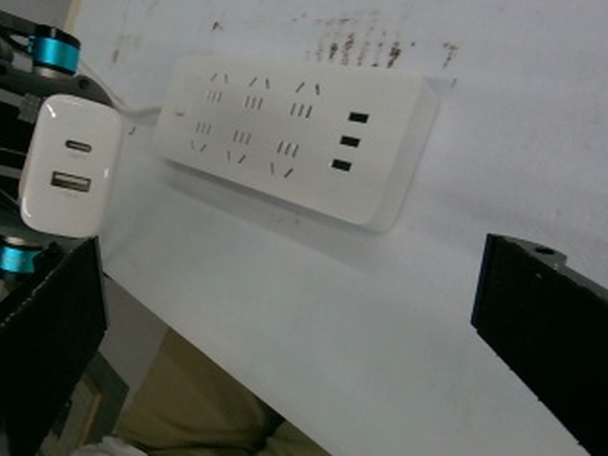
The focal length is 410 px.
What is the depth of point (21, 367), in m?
0.067
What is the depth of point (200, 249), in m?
0.337
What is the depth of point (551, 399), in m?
0.078
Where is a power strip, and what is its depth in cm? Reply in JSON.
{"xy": [299, 133], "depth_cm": 25.6}
